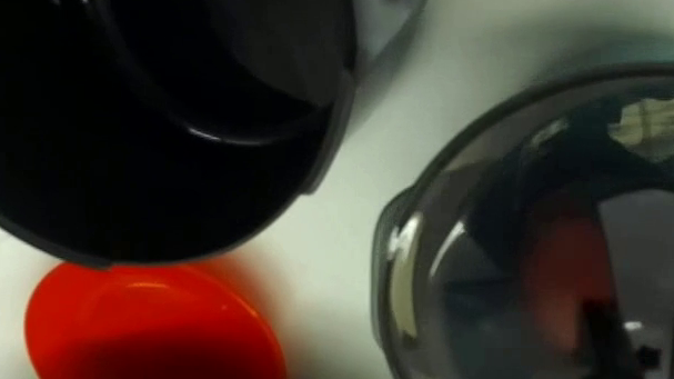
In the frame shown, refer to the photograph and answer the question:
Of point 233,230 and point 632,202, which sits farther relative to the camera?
point 233,230

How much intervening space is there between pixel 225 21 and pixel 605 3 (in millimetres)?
116

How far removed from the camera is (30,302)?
30.5 centimetres

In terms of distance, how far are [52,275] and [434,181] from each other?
0.173 metres

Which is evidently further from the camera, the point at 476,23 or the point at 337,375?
the point at 337,375

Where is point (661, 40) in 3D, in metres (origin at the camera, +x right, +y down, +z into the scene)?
(0.098, -0.046, 0.238)

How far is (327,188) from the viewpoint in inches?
11.04

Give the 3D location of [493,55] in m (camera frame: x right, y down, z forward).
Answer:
(0.049, -0.042, 0.252)

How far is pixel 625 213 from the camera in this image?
158 mm

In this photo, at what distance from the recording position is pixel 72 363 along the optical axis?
31.7 centimetres

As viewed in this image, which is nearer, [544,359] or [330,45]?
[544,359]

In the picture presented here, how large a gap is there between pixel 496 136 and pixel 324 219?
12.3 cm

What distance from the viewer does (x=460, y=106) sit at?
0.852ft

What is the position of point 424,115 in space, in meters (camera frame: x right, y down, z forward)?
(0.028, -0.024, 0.264)

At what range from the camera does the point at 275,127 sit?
0.271 meters

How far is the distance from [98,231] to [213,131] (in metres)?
0.069

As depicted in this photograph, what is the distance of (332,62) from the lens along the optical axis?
0.261 meters

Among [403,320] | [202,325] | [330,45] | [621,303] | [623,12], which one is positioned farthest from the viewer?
[202,325]

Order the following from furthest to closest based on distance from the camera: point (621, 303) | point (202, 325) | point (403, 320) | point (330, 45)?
1. point (202, 325)
2. point (330, 45)
3. point (403, 320)
4. point (621, 303)

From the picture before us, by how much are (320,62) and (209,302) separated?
9.4cm

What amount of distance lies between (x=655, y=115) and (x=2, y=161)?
0.525 feet

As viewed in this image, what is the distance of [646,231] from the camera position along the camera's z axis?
15.7 cm

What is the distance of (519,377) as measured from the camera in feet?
0.577
